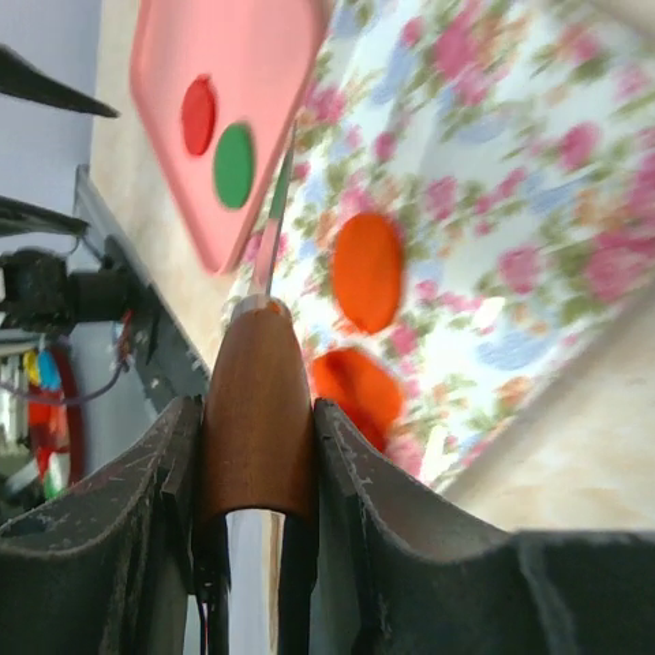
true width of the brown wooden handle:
2 cm
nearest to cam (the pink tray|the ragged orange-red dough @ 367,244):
The ragged orange-red dough
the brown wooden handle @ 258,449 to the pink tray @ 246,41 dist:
39 cm
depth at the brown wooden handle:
12 cm
